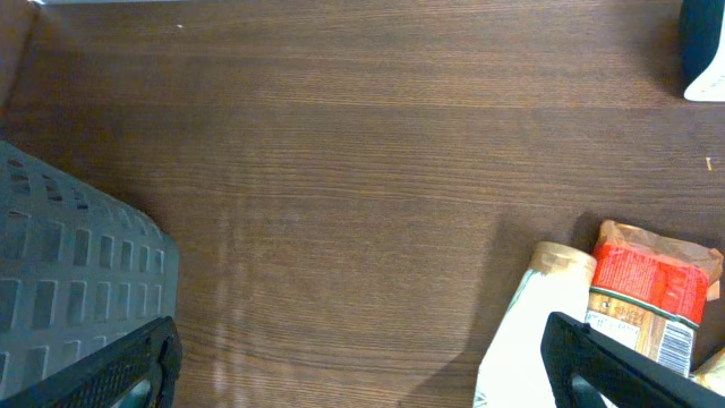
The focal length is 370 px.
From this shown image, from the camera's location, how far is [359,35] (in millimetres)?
432

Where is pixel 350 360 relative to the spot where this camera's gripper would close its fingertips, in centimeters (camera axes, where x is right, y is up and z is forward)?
(-1.1, -11.3, 24.9)

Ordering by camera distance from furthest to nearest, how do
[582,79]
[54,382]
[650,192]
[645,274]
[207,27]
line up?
1. [207,27]
2. [582,79]
3. [650,192]
4. [645,274]
5. [54,382]

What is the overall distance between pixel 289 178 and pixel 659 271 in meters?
0.349

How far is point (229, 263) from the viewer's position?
0.382m

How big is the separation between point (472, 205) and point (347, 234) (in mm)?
129

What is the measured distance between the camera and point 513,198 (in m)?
0.364

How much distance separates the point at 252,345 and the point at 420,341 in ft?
0.537

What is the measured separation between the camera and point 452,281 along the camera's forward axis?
0.352m

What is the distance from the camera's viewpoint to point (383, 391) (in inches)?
13.16

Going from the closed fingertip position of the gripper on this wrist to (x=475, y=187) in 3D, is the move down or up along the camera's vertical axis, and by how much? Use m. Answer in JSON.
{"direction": "up", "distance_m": 0.052}

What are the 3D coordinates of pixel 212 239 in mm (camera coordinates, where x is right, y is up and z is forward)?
(-161, -37, 391)

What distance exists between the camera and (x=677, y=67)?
378mm

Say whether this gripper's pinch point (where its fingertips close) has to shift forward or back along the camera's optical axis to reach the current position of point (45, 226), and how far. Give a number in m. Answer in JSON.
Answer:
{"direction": "forward", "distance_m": 0.120}

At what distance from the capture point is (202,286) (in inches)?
14.94

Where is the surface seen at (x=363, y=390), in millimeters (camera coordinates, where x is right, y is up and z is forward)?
(-1, -170, 337)

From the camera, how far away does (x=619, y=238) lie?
1.060ft

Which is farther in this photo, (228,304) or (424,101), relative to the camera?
(424,101)

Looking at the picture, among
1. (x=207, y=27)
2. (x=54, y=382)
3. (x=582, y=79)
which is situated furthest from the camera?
(x=207, y=27)

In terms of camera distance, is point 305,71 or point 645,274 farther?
point 305,71

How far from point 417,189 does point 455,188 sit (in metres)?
0.039

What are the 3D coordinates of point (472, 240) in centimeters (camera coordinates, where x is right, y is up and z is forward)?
(10.7, -3.5, 35.9)

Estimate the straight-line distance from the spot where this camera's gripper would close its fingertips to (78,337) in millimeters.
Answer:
239

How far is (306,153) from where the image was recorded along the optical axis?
40.3cm

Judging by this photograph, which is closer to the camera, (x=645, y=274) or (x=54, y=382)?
(x=54, y=382)

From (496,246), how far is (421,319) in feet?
0.329

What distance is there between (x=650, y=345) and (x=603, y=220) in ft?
0.375
